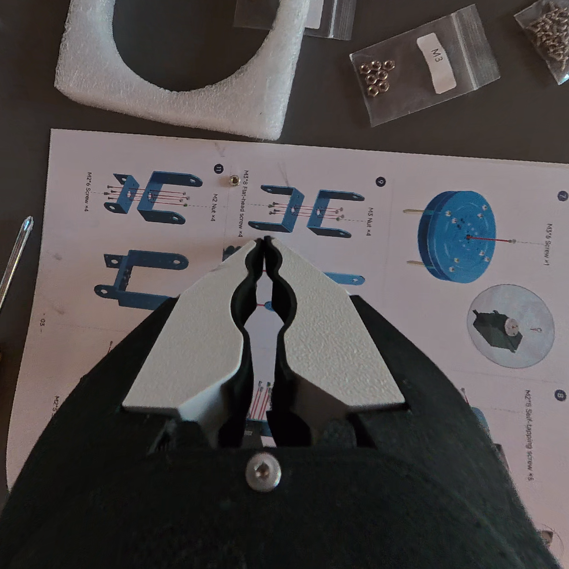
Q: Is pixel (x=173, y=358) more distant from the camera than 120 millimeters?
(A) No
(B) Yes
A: A
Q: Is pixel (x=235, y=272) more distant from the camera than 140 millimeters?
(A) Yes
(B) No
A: B
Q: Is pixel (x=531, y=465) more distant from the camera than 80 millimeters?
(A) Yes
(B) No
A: A
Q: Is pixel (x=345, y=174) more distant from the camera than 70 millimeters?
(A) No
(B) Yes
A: B
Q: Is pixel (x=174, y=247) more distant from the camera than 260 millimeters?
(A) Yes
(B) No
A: B
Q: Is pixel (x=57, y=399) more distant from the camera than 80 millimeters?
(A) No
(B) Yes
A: B
